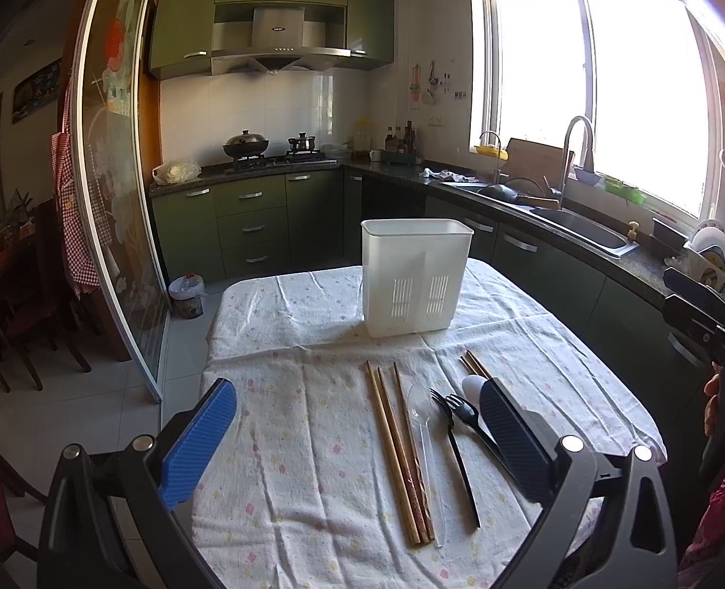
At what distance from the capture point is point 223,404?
98 mm

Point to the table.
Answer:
(284, 504)

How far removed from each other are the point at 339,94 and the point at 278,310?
7.818ft

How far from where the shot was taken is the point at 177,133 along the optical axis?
5.471ft

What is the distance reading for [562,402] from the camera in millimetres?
307

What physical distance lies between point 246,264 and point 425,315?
1.745m

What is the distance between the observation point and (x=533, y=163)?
1164 mm

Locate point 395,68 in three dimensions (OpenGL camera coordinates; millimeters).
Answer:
(269, 1791, -1816)

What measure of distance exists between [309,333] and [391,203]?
1.176 meters

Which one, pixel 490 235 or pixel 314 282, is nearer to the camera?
pixel 314 282

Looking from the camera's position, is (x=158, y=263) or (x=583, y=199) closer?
(x=583, y=199)

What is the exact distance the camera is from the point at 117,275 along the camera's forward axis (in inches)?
35.15

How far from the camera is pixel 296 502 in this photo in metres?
0.214

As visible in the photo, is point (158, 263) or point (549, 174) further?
point (158, 263)

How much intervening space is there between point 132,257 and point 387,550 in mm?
1513

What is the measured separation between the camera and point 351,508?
8.34 inches

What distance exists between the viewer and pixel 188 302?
159.0cm

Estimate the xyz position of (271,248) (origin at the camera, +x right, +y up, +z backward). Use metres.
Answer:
(-0.624, 0.319, -1.935)
